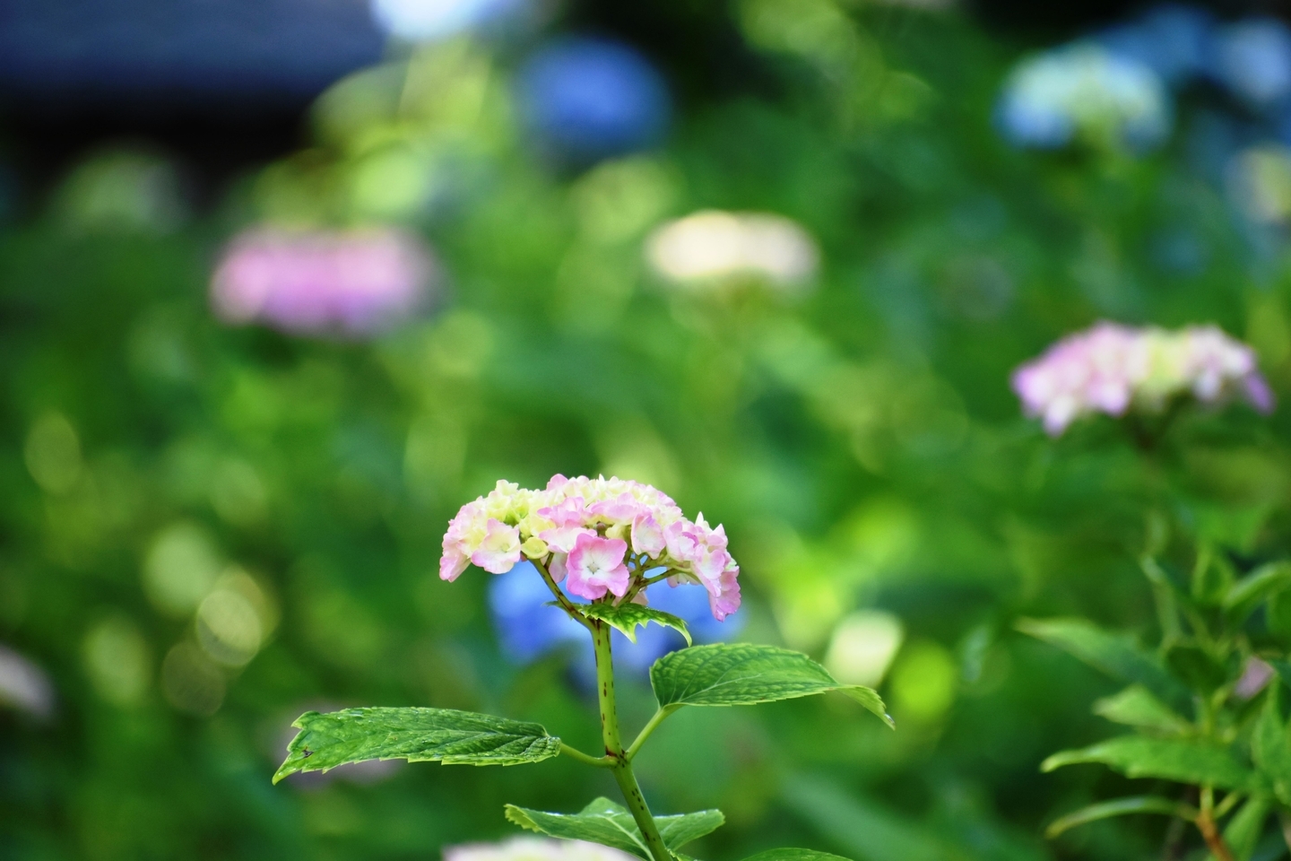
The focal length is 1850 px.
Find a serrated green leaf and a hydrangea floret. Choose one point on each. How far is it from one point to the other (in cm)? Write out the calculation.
Serrated green leaf: at (413, 738), depth ≈ 62.7 cm
Hydrangea floret: at (594, 540), depth ≈ 64.7 cm
Gap in the image plane ≈ 9.0 cm
Depth gap = 64.7 − 62.7 = 2.0 cm
Total distance = √(gap in the image plane² + depth gap²) = √(9.0² + 2.0²) = 9.2 cm
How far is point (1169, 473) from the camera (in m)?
0.961
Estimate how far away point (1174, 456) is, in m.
0.970
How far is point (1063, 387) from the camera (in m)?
0.948
